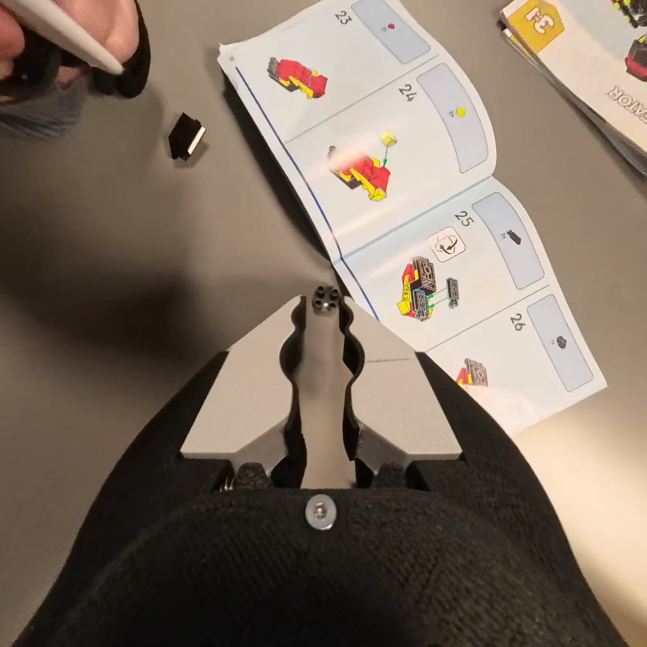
How far does the camera sit from the grey table @ <105, 315> (mm)? Leave out the unit. 159
Which of the point at <545, 362> and the point at <207, 365> is at the greater distance from the camera? point at <545, 362>
Estimate the camera's range to the point at <294, 395>. Measure in mm. Leave out the unit. 79
how far away is the point at <345, 621> from the camera in this shot
Measure in mm. Leave out the unit. 39
Please compare the point at <144, 255> and the point at <347, 393> and say which is nearer to the camera. point at <347, 393>
Report the depth value at the point at <186, 54>. Measure in mm. Leave out the unit. 158
